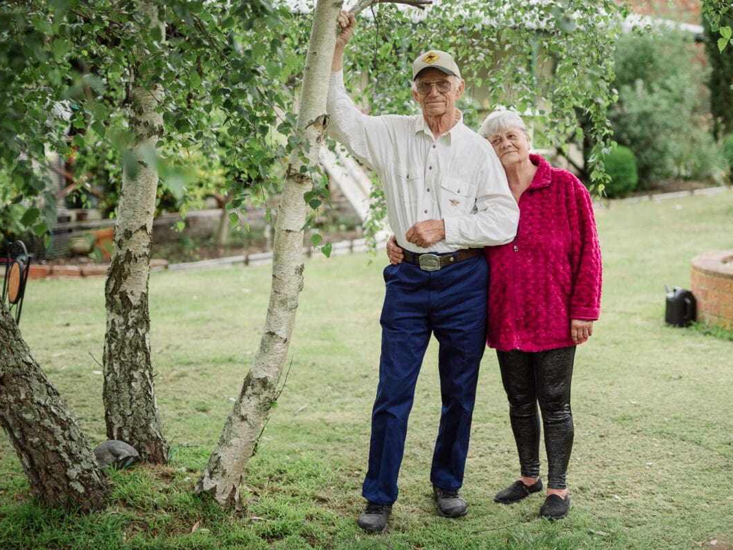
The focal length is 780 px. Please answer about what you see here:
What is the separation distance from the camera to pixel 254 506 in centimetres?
348

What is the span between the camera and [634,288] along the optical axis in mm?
8664

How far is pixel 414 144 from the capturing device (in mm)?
3395

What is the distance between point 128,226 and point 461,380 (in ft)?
5.53

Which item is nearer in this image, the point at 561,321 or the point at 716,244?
the point at 561,321

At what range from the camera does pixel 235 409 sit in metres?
3.28

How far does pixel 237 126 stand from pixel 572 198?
1.48 metres

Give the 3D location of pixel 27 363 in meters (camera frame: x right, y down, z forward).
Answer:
(-1.35, 0.35, 3.11)

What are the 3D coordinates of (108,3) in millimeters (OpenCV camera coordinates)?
(-1157, -1220, 3487)

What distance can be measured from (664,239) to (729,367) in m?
6.11

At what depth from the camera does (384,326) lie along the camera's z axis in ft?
11.3

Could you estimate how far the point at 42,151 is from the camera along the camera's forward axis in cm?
215

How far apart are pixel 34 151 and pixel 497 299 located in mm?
2036

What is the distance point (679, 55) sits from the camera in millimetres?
17275

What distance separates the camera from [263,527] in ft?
10.9

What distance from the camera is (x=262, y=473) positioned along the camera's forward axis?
3.92 meters

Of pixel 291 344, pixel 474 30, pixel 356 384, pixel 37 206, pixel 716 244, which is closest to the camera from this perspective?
pixel 37 206

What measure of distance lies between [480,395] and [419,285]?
7.46ft

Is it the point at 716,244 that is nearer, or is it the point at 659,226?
the point at 716,244

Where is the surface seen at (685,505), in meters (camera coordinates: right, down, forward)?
(1.48, 1.07, 3.59)

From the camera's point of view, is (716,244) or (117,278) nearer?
(117,278)

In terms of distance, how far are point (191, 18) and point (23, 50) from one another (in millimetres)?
494

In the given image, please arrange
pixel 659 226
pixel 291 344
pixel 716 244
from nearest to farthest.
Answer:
pixel 291 344
pixel 716 244
pixel 659 226
